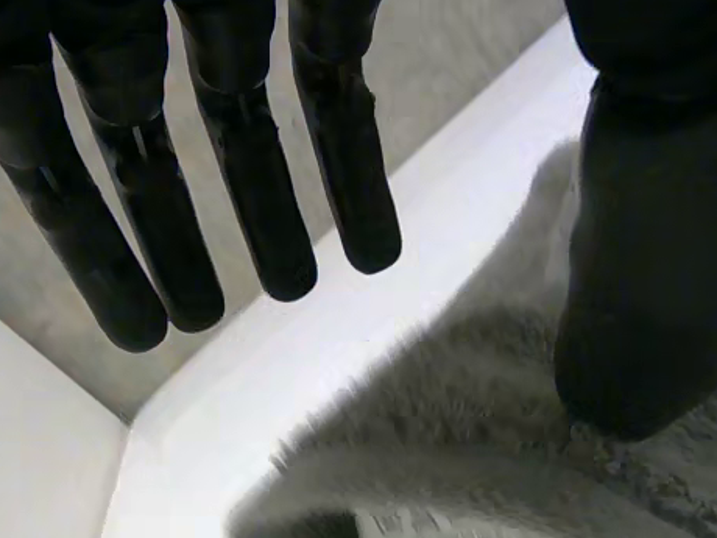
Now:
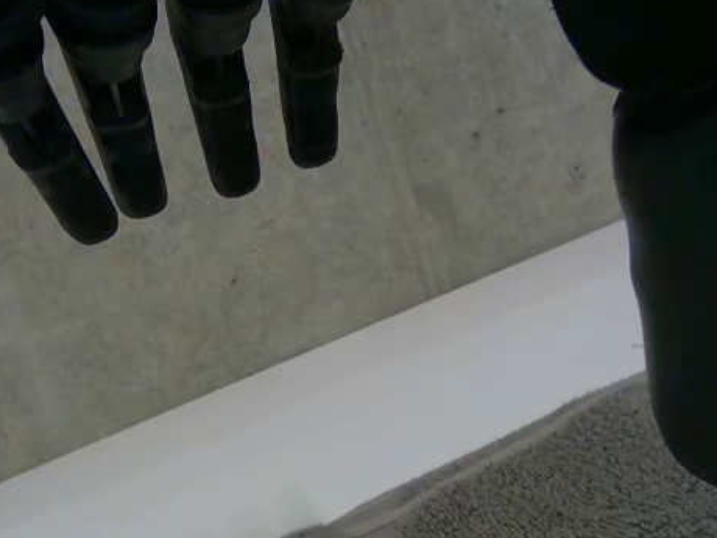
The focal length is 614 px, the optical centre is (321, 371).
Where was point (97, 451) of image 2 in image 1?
[232, 333]
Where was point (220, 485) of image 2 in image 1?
[350, 321]
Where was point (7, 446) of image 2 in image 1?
[156, 355]
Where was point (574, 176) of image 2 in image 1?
out of view
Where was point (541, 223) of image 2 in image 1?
out of view
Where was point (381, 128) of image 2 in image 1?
out of view
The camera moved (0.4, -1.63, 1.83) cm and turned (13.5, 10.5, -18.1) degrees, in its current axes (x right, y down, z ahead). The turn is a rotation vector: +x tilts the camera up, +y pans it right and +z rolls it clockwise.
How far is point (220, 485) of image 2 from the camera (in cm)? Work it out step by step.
Same point in image 1: (350, 321)
Lens distortion: small
With the camera's turn undone = (350, 321) rotated by (-13.5, -10.5, 18.1) degrees = (229, 458)
Shift in y = 458 - 485 = -27 px
Pixels from centre = 458 - 371 = 87 px
Depth = (focal length * move down - pixels from centre * move ahead) / shift = (614 * (-1.63) - 87 * 1.83) / (-27) = (-1000.82 - 159.21) / (-27) = -1160.03 / (-27) = 43.0 cm
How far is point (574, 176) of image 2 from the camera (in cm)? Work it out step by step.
Same point in image 1: out of view, so can't triangulate
Depth by eye ~ 71.4 cm
